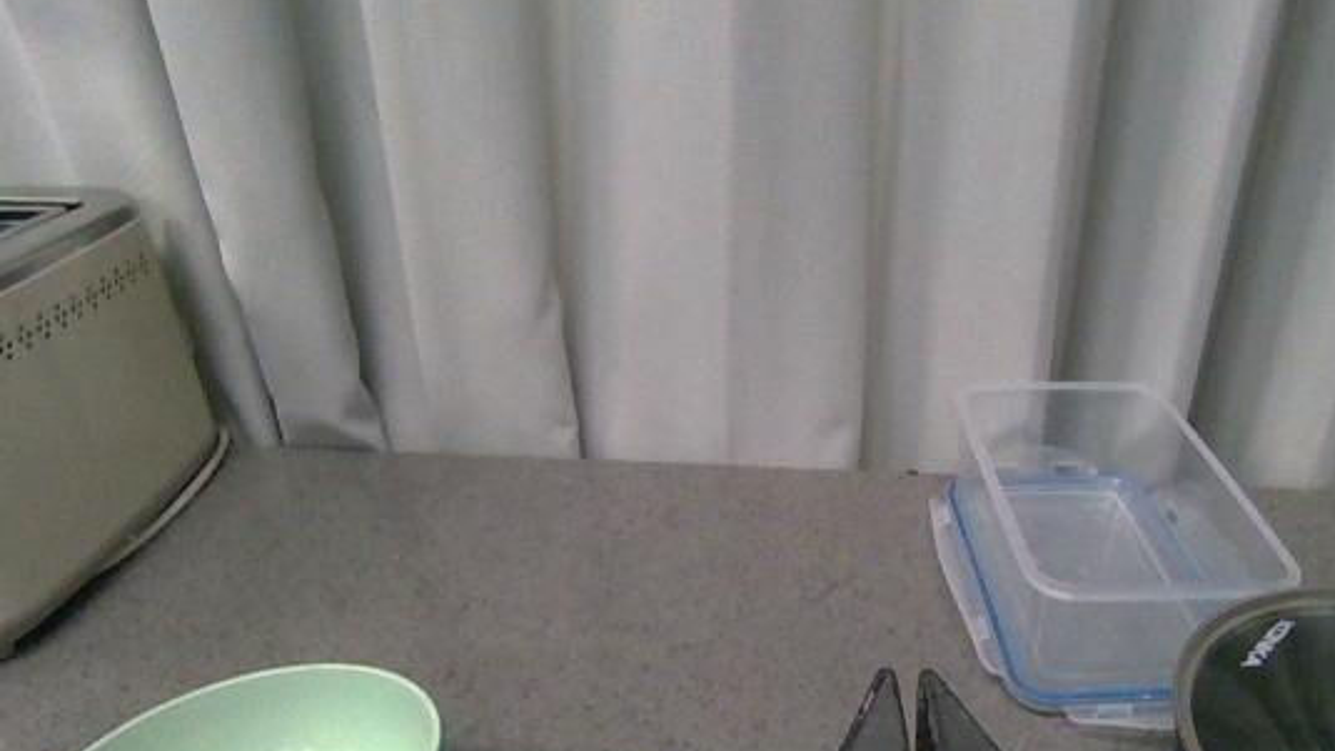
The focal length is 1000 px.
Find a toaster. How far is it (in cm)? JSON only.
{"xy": [113, 435], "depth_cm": 55.8}
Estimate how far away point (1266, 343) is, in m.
0.637
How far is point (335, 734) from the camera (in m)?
0.408
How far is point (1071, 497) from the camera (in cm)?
63.7
